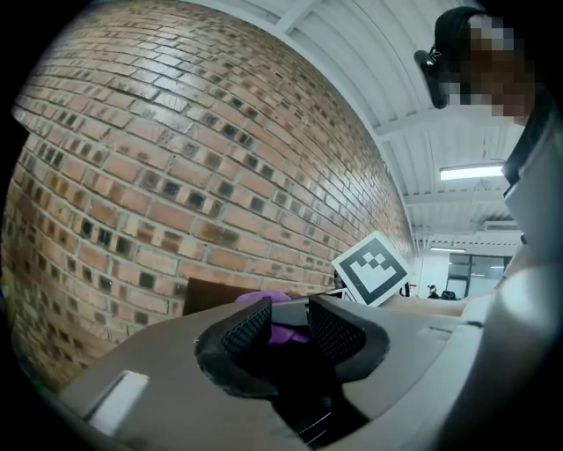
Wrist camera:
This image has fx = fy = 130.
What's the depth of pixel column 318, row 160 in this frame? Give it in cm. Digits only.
57.9

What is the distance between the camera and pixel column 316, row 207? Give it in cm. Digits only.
56.5

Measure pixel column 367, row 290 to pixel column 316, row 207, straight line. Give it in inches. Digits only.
18.9

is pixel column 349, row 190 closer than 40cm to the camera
no

